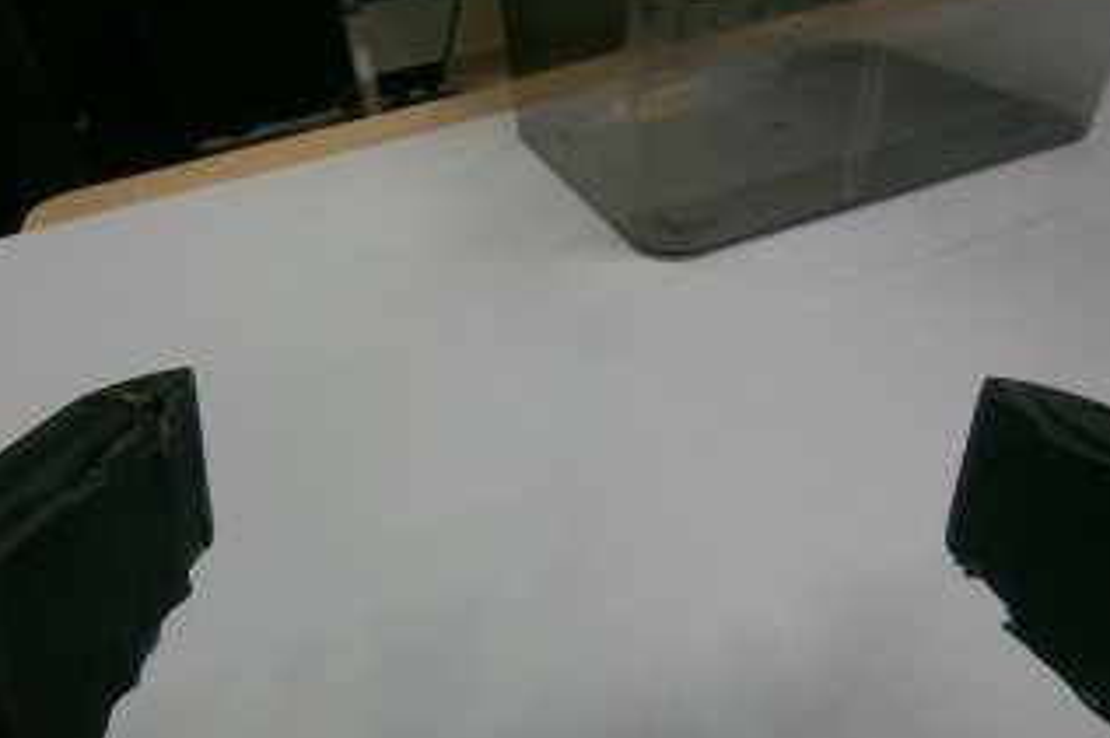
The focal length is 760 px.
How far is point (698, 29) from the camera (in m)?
0.243
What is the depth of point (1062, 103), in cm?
31.7
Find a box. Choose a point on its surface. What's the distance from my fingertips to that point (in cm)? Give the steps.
Where the fingertips would meet: at (572, 425), depth ≈ 11.4 cm
Box: at (751, 89), depth ≈ 26.2 cm
Ahead = object depth - fingertip depth = 26.2 - 11.4 = 14.8 cm
Right of the fingertips ≈ 7.4 cm
Down from the fingertips ≈ -10.7 cm
Straight-line distance = sqrt(ahead^2 + right^2 + down^2) = sqrt(14.8^2 + 7.4^2 + (-10.7)^2) = 19.7 cm
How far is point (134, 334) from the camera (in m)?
0.303
